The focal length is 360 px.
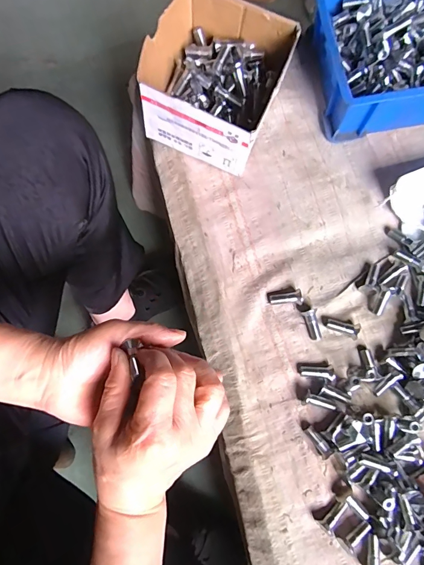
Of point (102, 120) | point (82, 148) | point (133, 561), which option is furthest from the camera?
point (102, 120)

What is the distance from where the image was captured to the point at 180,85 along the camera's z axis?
0.449 metres

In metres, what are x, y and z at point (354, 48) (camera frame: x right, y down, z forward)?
(0.172, -0.280, 0.471)

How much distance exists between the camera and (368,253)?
448mm

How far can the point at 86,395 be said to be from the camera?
264 mm

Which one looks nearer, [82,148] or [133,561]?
[133,561]

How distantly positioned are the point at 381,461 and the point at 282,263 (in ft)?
0.777

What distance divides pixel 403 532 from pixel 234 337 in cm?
26.0

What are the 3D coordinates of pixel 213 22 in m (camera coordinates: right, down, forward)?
(0.001, -0.302, 0.455)

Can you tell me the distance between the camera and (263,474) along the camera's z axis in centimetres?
37.0

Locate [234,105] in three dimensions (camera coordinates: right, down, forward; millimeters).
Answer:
(25, -205, 447)

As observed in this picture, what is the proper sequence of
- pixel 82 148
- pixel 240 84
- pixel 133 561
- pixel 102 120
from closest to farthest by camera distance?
pixel 133 561 → pixel 82 148 → pixel 240 84 → pixel 102 120

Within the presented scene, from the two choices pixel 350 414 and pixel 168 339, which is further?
pixel 350 414

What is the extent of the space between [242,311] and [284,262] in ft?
0.265

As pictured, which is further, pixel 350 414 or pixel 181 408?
pixel 350 414

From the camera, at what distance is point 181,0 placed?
16.79 inches

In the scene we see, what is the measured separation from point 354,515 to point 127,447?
0.290m

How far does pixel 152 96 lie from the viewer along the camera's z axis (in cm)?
38.8

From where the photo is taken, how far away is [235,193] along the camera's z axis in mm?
455

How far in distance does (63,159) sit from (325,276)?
1.009 ft

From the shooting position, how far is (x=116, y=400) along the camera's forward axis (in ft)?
0.799

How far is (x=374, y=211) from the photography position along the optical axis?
0.464 metres

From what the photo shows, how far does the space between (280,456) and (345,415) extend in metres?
0.083
